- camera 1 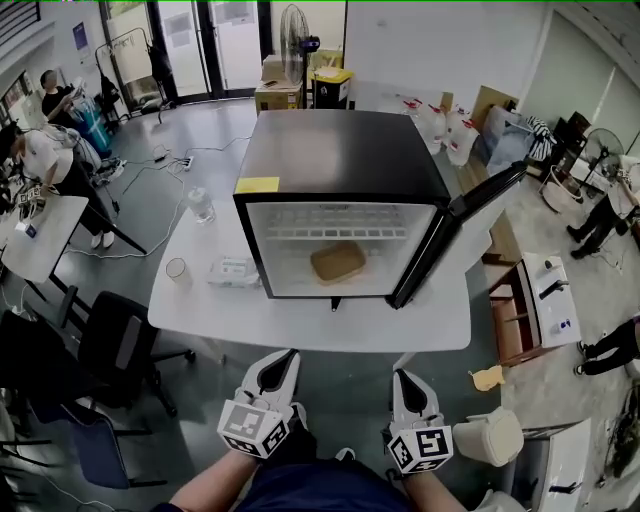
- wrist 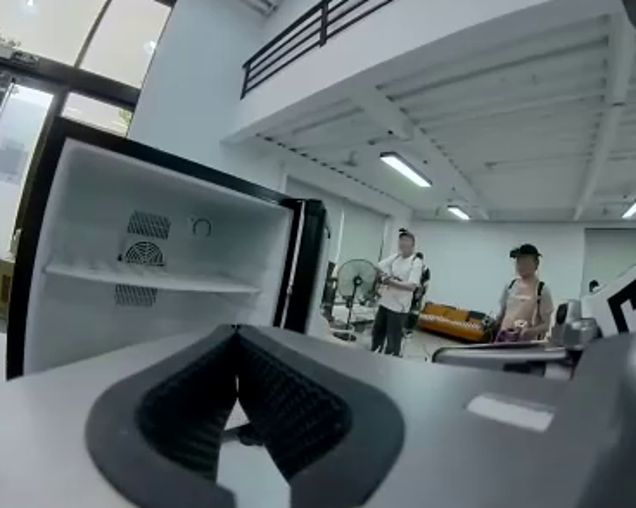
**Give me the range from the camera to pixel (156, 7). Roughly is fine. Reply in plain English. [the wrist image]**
The distance between the lens and pixel (156, 7) is 7 feet.

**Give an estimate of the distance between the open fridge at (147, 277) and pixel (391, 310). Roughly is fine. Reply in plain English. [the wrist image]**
From the open fridge at (147, 277) to pixel (391, 310) it is 12 feet.

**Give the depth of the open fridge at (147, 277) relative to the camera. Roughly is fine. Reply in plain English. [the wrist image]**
Seen from the camera, the open fridge at (147, 277) lies at a depth of 1 foot.

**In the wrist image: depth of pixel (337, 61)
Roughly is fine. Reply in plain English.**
Pixel (337, 61) lies at roughly 6 feet from the camera.

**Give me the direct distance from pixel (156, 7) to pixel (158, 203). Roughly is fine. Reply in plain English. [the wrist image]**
The real-world distance between pixel (156, 7) and pixel (158, 203) is approximately 14 feet.

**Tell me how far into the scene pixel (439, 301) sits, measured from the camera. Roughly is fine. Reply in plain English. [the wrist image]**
The camera sees pixel (439, 301) at a depth of 19 feet.

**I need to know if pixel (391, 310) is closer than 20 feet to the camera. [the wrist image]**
yes

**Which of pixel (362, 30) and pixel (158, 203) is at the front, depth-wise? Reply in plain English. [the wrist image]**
Between pixel (362, 30) and pixel (158, 203), the lens is nearest to pixel (158, 203).

